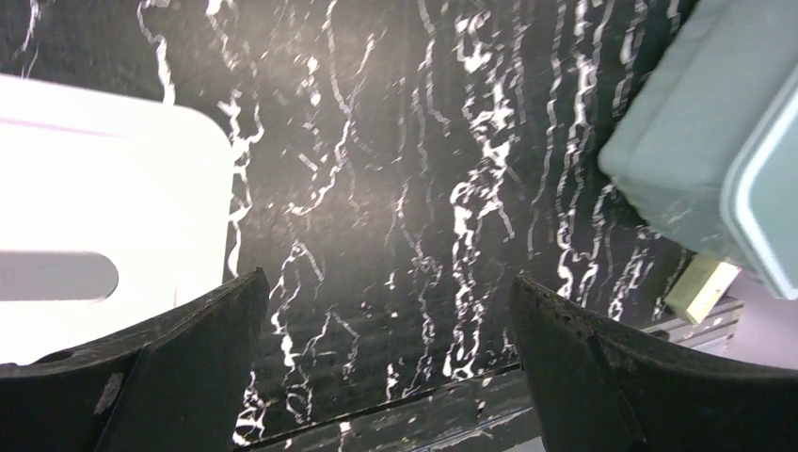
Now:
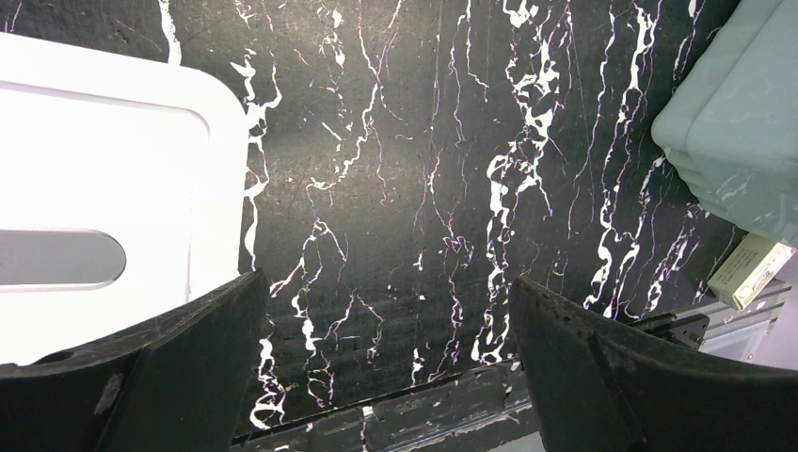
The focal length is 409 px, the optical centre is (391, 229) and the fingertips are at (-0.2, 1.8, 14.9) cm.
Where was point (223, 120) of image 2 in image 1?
[210, 152]
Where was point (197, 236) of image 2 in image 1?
[184, 257]
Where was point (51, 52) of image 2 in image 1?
[60, 95]
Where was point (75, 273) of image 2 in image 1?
[71, 290]
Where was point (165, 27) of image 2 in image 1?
[161, 74]
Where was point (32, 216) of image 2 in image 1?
[34, 238]
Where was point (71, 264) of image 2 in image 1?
[68, 281]
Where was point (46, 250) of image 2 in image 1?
[45, 269]
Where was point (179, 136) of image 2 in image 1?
[170, 166]
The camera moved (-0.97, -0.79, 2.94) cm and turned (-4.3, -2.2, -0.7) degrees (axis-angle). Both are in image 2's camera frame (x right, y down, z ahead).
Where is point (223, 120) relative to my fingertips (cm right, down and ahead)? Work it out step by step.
Match in image 1: (210, 152)
Lens distortion: small
With the camera's turn undone = (210, 152) rotated by (4.3, 2.2, 0.7) degrees = (227, 119)
Shift in x = 227 - 223 = 4 px, too small to triangulate
Estimated depth: about 22.8 cm
Right of the camera = (x - centre x) * depth / focal length = (223 - 391) * 22.8 / 409 = -9.4 cm
Down from the camera = (y - centre y) * depth / focal length = (120 - 229) * 22.8 / 409 = -6.1 cm
Offset = (right, down, depth) - fingertips = (-9.4, -6.1, 22.8) - (-0.2, 1.8, 14.9) = (-9.2, -7.9, 7.9) cm
Between the fingers? no
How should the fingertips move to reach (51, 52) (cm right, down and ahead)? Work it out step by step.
Match in image 1: (60, 95)
Lens distortion: small
With the camera's turn undone = (60, 95) rotated by (4.3, 2.2, 0.7) degrees = (78, 61)
Shift in x = 78 - 51 = 27 px
Pixels from centre = 78 - 391 = -313 px
Depth = (focal length * move right - pixels from centre * move ahead) / shift = (409 * (-0.97) - (-313) * 2.94) / 27 = (-396.73 - (-920.22)) / 27 = 523.49 / 27 = 19.4 cm
Right of the camera: about -16.4 cm
Down from the camera: about -8.6 cm
Offset = (right, down, depth) - fingertips = (-16.4, -8.6, 19.4) - (-0.2, 1.8, 14.9) = (-16.2, -10.4, 4.5) cm
Between the fingers? no
